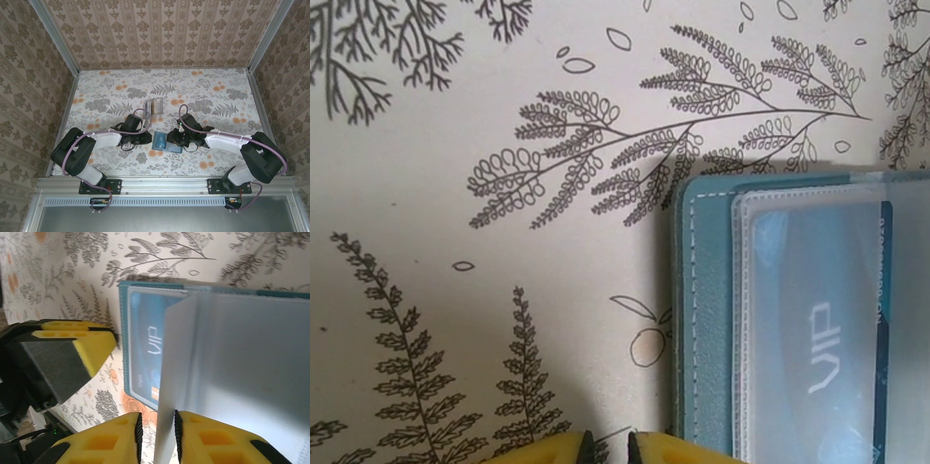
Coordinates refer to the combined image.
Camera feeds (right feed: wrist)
Looking at this frame, how far are the fingertips from the blue credit card at column 815, row 347, in centimeters? Number only.
5.3
